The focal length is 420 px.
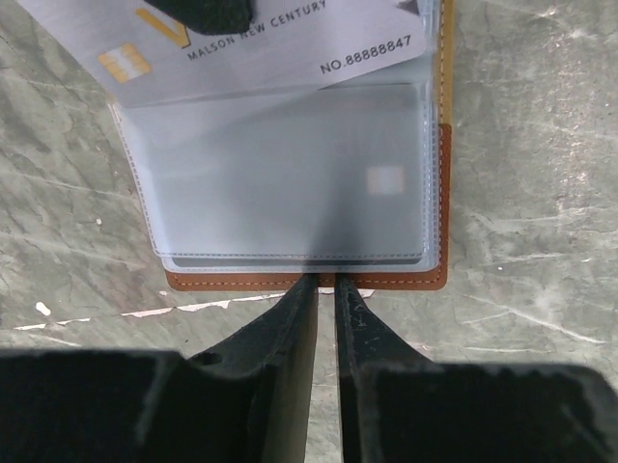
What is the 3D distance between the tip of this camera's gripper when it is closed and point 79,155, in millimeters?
96

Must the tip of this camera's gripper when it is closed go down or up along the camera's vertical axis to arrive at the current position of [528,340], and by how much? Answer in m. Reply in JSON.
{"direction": "down", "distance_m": 0.023}

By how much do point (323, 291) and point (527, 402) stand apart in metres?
0.125

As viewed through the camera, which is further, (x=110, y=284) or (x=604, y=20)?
(x=110, y=284)

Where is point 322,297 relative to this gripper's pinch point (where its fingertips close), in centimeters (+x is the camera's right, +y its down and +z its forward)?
(-0.1, 0.7, 0.9)

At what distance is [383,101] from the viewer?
0.112m

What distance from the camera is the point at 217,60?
0.113m

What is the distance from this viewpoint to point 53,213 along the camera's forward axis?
16.5 centimetres

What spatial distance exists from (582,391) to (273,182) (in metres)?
0.106

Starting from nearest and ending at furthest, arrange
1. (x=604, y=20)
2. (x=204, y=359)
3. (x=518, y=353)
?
1. (x=204, y=359)
2. (x=604, y=20)
3. (x=518, y=353)

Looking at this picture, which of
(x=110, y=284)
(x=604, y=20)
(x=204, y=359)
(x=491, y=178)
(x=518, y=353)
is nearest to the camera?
(x=204, y=359)

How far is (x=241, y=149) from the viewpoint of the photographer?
0.409 feet

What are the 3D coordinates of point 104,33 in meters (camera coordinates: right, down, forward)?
(-0.051, -0.050, 0.108)

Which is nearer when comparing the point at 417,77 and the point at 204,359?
the point at 204,359

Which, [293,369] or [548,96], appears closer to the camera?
[293,369]

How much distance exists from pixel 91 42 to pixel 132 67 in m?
0.010

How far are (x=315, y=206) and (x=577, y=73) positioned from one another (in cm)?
8.2

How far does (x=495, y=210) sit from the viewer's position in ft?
0.425

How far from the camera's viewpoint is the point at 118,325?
0.615 feet

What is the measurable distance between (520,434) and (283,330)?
2.65 inches

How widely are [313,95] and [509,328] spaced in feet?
0.360

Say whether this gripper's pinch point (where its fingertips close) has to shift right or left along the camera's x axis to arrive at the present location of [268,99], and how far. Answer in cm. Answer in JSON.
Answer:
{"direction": "left", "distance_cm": 1.8}

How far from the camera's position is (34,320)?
0.644 ft

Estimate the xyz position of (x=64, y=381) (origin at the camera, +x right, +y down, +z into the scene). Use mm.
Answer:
(-19, 12, 34)

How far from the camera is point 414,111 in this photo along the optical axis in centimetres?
11.1

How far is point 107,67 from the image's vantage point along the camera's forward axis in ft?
0.380

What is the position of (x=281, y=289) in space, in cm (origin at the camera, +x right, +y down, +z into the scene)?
(-0.9, 2.1, 14.9)
